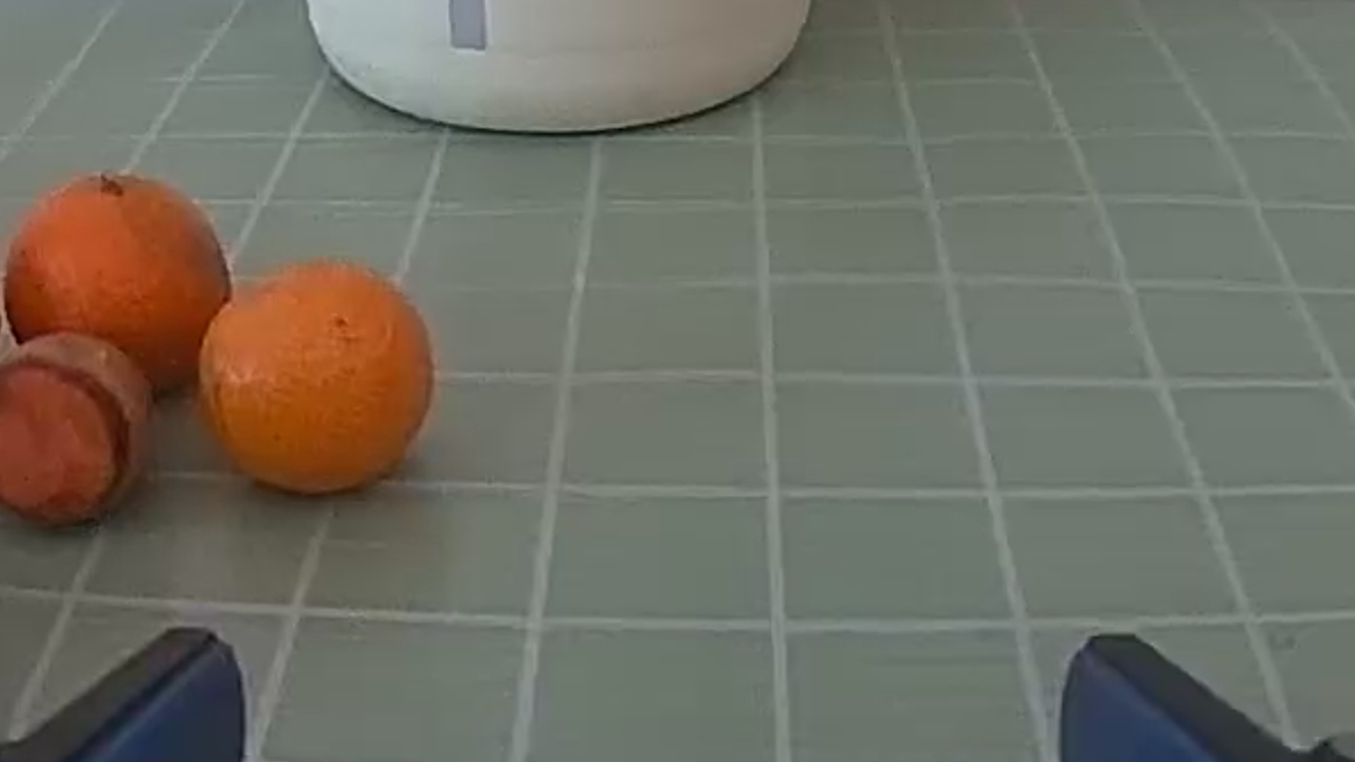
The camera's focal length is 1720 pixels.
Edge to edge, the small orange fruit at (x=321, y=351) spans 1.5 inches.
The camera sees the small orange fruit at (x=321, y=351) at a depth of 10.6 inches.
